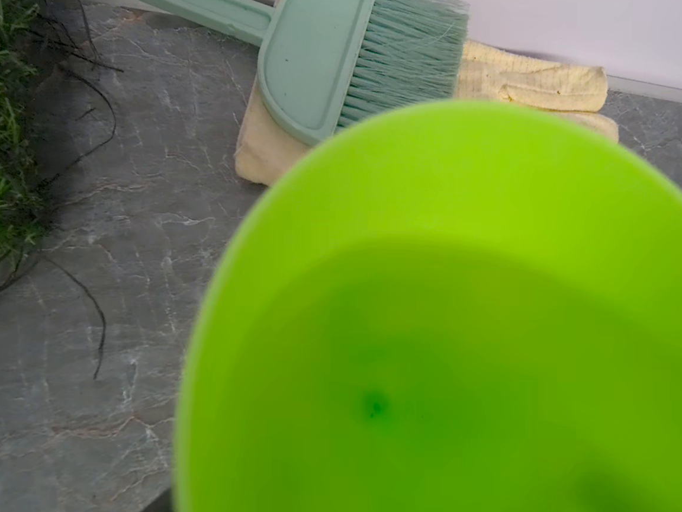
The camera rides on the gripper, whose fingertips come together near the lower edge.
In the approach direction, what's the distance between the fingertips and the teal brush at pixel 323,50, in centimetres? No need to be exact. 20 centimetres
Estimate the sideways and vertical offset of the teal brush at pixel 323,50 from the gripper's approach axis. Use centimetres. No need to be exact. 4 centimetres to the left, 9 centimetres up
